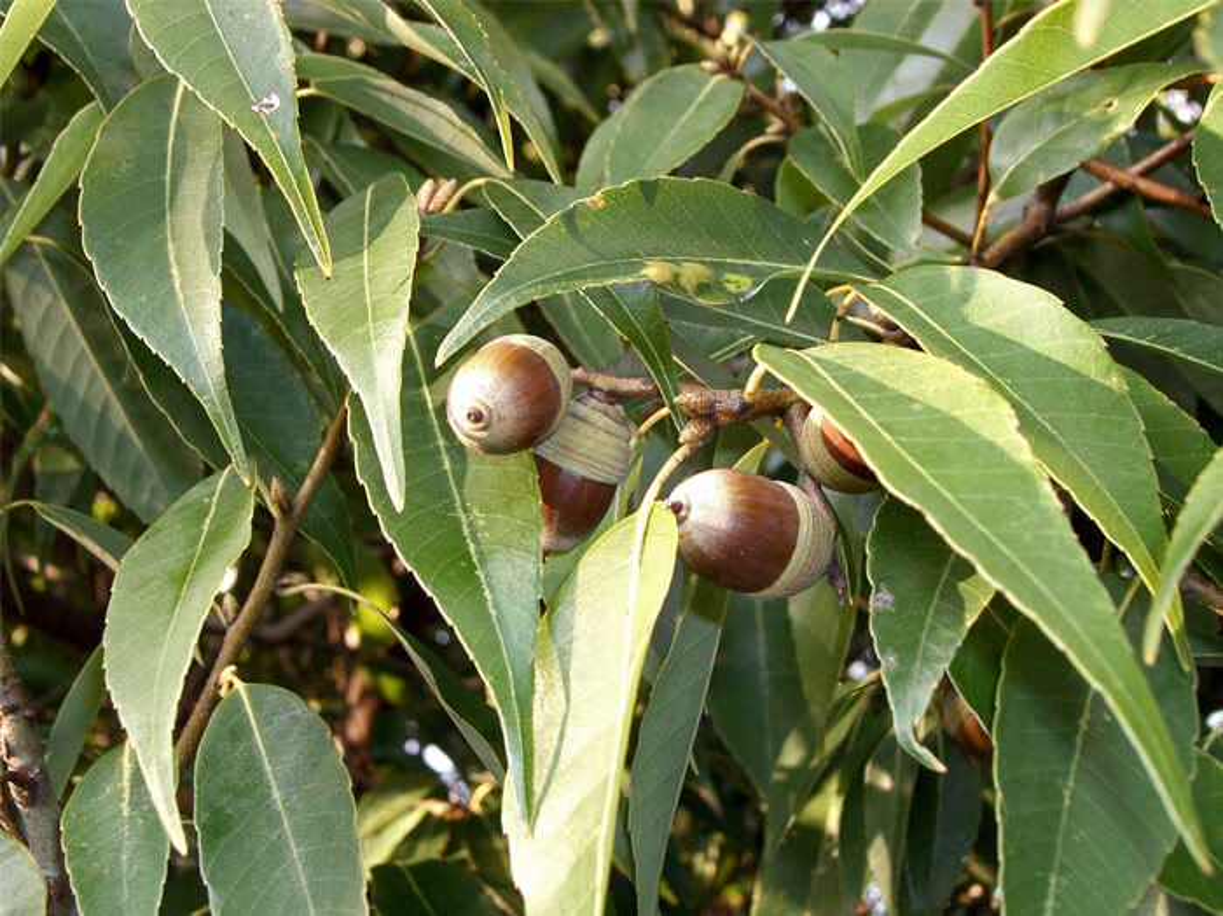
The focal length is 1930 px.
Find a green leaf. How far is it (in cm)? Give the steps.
Location: (996, 535)
Edge pixels: (849, 343), (1202, 857)
Span in pixels = √((1202 − 849)² + (857 − 343)²) = 624 px
Physical span ≈ 7.3 cm
Distance = focal length × physical span / span in pixels = 1930 × 7.3 / 624 = 22.6 cm
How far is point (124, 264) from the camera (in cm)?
28.3
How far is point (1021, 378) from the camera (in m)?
0.250
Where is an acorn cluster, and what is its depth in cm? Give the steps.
Location: (596, 464)
Edge pixels: (449, 390), (830, 544)
Span in pixels = √((830 − 449)² + (544 − 390)²) = 411 px
Physical span ≈ 5.7 cm
Distance = focal length × physical span / span in pixels = 1930 × 5.7 / 411 = 26.8 cm
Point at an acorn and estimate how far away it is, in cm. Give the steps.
Location: (750, 532)
Edge pixels: (668, 500), (827, 563)
Span in pixels = √((827 − 668)² + (563 − 500)²) = 171 px
Physical span ≈ 2.3 cm
Distance = focal length × physical span / span in pixels = 1930 × 2.3 / 171 = 26.0 cm
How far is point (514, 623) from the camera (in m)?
0.248
